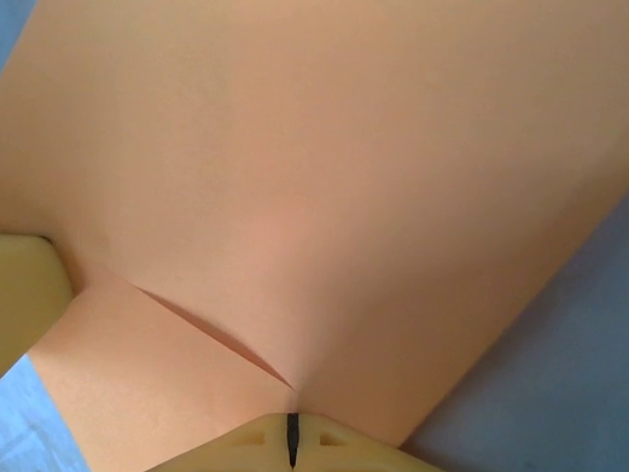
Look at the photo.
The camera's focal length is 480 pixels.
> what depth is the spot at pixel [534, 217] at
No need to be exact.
Approximately 6cm.
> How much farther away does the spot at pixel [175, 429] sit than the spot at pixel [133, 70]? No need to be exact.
Around 2cm deeper.
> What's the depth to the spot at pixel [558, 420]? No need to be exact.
6cm.
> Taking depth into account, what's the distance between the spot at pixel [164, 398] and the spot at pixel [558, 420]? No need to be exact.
roughly 9cm
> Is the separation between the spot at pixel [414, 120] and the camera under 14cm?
Yes.
